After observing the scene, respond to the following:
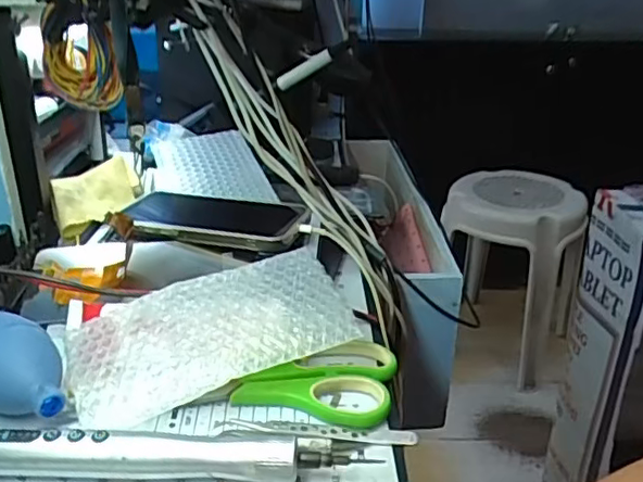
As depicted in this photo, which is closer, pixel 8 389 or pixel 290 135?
pixel 8 389

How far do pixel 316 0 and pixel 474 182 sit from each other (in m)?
0.904

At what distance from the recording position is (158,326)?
0.382 m

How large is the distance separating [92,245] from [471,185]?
1.249m

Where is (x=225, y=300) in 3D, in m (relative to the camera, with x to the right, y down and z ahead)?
(-0.059, 0.037, 0.393)

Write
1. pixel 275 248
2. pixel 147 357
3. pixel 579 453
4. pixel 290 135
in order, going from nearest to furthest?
pixel 147 357 → pixel 275 248 → pixel 290 135 → pixel 579 453

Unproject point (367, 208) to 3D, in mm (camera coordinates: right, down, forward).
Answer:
(46, -32, 637)

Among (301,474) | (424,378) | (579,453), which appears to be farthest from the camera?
(579,453)

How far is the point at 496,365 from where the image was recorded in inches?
66.40

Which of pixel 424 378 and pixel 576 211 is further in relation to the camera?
pixel 576 211

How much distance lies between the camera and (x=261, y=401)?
37.5 cm

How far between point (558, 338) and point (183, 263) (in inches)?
58.41

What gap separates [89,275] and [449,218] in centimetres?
113.5

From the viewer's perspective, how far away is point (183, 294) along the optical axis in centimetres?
39.9

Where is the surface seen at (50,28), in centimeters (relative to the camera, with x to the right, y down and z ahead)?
(-18.5, -14.5, 43.5)

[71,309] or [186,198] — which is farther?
[186,198]

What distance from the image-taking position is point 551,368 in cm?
152.1

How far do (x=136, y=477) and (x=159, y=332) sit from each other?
8.8 cm

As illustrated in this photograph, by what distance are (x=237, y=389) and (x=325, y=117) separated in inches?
21.42

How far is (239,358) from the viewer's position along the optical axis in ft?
1.178

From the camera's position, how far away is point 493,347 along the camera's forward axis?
172.1 centimetres

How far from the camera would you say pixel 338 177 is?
0.669 meters

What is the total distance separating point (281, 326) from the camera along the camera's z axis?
0.377 meters
